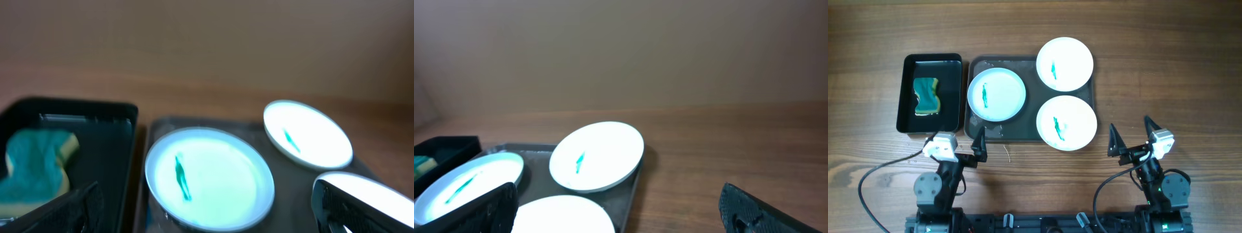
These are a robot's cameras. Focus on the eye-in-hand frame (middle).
1. To center the gripper on the back plate at pixel (x=597, y=156), go left or right?
a: right b: left
b
2. In the direction the gripper is pointing, how far off is the back plate at pixel (x=597, y=156)?
a: 28.1 cm b: 41.4 cm
a
